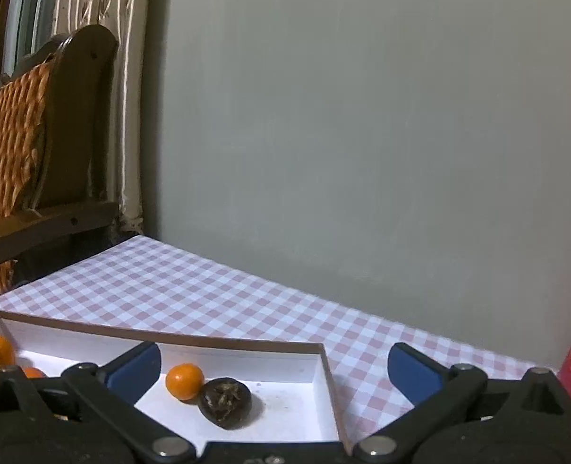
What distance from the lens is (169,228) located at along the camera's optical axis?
639 millimetres

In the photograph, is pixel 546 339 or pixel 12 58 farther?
pixel 12 58

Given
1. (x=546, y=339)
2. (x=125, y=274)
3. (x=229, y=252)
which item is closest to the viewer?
(x=546, y=339)

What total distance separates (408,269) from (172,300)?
29.7 cm

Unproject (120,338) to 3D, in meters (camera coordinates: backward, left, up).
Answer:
(-0.272, 0.143, -0.090)

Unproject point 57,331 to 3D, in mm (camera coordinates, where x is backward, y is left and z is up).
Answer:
(-266, 210, -88)

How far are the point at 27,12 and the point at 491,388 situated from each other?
7.193 feet

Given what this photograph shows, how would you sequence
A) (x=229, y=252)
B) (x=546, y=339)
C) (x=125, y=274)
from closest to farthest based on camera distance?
(x=546, y=339) → (x=125, y=274) → (x=229, y=252)

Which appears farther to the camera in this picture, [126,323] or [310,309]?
[310,309]

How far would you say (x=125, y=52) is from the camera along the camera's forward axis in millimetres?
522

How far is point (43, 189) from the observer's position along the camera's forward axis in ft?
1.61

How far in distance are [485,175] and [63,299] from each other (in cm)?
53.1

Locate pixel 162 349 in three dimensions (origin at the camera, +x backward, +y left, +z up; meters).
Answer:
(-0.275, 0.105, -0.099)

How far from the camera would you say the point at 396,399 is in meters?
0.28

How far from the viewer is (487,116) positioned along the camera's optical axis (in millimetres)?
337

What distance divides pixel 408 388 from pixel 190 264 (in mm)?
445

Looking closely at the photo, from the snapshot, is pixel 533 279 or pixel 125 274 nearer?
pixel 533 279

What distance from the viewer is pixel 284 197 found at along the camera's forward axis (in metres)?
0.50

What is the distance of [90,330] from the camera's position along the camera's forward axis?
0.885 feet

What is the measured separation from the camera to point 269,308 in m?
0.42

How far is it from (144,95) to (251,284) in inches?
16.47

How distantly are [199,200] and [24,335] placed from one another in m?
0.37

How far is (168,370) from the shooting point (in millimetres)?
279
